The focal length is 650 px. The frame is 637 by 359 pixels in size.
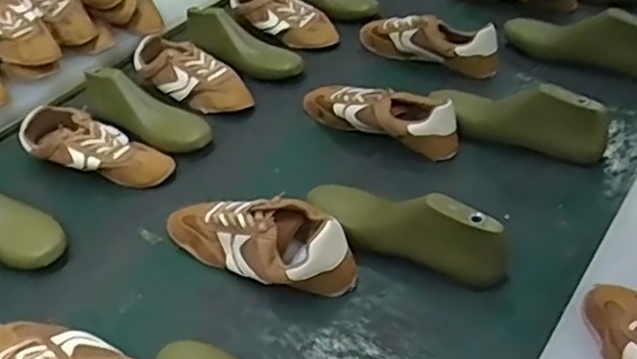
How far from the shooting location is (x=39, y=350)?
646 mm

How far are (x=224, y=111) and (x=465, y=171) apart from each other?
0.39 m

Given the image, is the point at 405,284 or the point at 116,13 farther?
the point at 116,13

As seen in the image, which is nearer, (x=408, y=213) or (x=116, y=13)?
(x=408, y=213)

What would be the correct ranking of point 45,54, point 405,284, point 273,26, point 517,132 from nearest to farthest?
point 405,284 < point 517,132 < point 45,54 < point 273,26

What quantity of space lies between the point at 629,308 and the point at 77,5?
95.6cm

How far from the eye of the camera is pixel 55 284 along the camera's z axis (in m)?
0.79

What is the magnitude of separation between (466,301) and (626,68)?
576mm

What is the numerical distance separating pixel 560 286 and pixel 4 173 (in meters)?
0.78

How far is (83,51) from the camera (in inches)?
44.35

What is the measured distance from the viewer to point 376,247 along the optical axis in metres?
0.76

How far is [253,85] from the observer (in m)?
1.11

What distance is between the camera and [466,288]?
74.0 cm

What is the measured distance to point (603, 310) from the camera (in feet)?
1.95

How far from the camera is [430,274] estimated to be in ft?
2.44

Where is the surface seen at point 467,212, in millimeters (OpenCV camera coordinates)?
(160, 36, 699)

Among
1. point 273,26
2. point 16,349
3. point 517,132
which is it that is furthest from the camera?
point 273,26

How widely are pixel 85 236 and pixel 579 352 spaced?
595mm

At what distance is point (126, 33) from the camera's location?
116.8cm

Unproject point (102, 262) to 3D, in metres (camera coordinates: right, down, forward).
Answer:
(-0.266, 0.103, 0.805)

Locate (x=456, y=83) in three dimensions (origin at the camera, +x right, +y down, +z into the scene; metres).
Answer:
(0.237, -0.166, 1.125)

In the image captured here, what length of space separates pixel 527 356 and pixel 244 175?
0.43m

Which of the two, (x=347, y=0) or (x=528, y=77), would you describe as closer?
(x=528, y=77)
